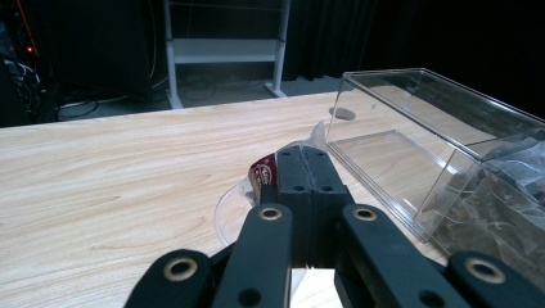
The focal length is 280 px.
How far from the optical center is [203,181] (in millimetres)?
321

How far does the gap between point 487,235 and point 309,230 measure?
234 mm

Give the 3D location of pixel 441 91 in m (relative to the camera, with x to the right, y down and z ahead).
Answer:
(0.236, -0.088, 0.387)

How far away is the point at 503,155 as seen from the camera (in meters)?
0.234

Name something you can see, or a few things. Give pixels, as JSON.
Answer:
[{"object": "tall clear box", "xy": [418, 121]}, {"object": "packet", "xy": [261, 173]}]

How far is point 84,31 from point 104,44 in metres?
0.099

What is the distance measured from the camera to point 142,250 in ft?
0.791

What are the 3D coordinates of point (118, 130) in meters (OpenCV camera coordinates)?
(-0.210, -0.033, 0.379)

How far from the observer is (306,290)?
230mm

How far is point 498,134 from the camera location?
0.332 m

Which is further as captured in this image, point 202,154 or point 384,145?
point 202,154

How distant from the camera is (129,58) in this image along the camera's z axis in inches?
52.62

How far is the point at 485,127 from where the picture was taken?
13.53 inches

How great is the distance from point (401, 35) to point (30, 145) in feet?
4.713

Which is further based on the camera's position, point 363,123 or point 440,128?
point 440,128

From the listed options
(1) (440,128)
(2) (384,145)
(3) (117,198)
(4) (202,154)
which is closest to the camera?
(3) (117,198)

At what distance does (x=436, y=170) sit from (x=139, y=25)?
4.482 feet

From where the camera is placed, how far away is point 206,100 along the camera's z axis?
1794 mm
